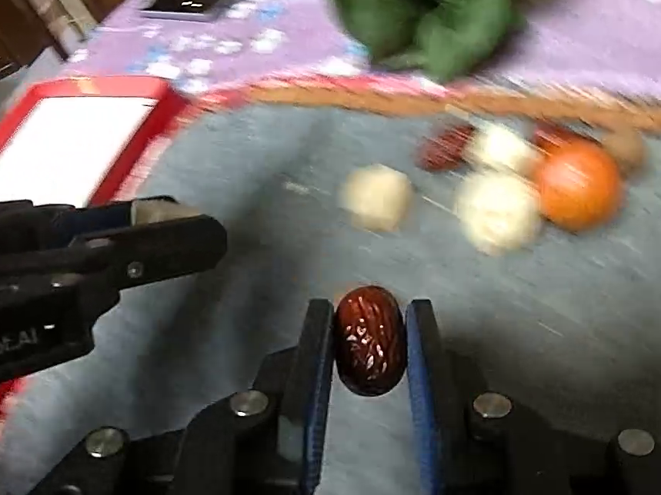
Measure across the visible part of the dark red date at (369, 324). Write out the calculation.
True span ≈ 2.8 cm
Edges: (367, 285), (373, 397)
Span in pixels = sqrt((373 - 367)^2 + (397 - 285)^2) = 112 px
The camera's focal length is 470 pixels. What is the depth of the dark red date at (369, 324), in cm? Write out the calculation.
Distance from the camera = focal length * true span / span in pixels = 470 * 2.8 / 112 = 11.8 cm
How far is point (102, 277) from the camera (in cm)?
11.6
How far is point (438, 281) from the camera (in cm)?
18.4
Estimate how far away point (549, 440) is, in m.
0.07
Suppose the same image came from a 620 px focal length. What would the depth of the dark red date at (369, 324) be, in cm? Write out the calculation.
Distance from the camera = focal length * true span / span in pixels = 620 * 2.8 / 112 = 15.5 cm
